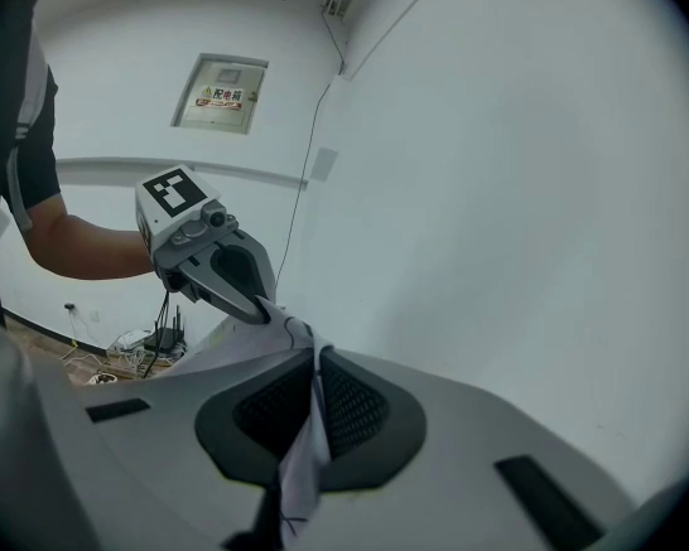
1. Is distance camera to point (227, 267) smaller than 0.3 m?
Yep
2. Please report the distance between the lens and point (191, 97). Tell me briefly.
Along the camera's viewing axis, point (191, 97) is 0.61 m out.
3. Is it more than 0.17 m from the camera to point (471, 275)?
Yep
4. Estimate how far from the lens point (220, 319) is. Tell me briefly.
Point (220, 319) sits 1.07 m from the camera.
5. What's the depth of point (408, 353) in this frame? Tell me briefly.
Along the camera's viewing axis, point (408, 353) is 0.42 m out.
